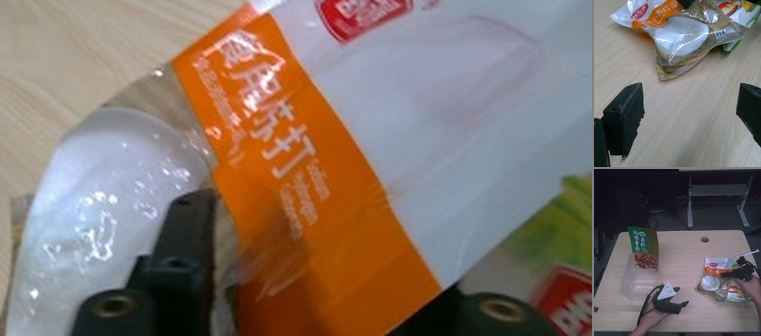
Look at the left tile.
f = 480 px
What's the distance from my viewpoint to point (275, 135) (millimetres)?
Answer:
112 millimetres or so.
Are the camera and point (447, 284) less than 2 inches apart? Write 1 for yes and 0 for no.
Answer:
0
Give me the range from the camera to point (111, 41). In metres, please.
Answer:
I'd say 0.229 metres.
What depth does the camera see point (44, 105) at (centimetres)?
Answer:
Estimated at 22.7 centimetres.
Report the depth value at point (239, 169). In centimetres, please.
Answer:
Roughly 11.1 centimetres from the viewpoint.
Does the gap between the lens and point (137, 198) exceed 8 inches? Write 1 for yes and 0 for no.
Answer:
0
